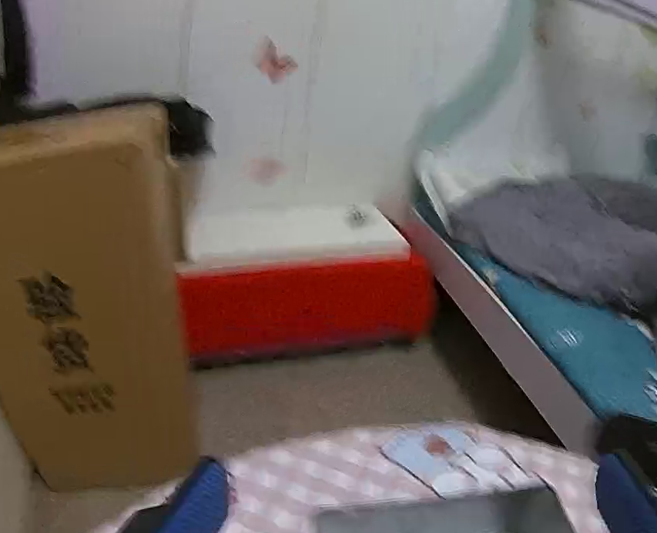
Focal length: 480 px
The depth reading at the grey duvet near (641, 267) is 0.96 meters.
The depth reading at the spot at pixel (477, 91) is 1.49 meters.
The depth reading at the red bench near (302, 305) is 1.34 meters.
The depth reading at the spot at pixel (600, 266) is 1.05 meters.
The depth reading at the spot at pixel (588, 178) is 1.43 meters.
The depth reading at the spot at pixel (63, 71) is 1.12 meters.
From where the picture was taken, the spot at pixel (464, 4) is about 1.35 meters away.
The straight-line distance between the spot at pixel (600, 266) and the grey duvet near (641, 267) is 0.11 meters.
